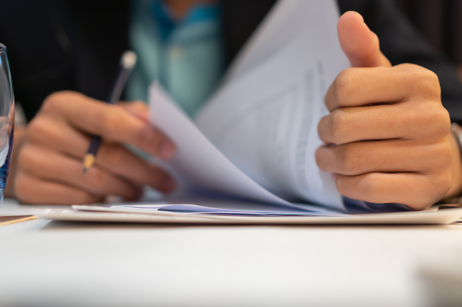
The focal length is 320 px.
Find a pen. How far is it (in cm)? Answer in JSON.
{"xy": [112, 100], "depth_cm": 23.1}
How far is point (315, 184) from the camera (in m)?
0.165
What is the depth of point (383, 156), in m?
0.141
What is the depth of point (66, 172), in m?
0.208
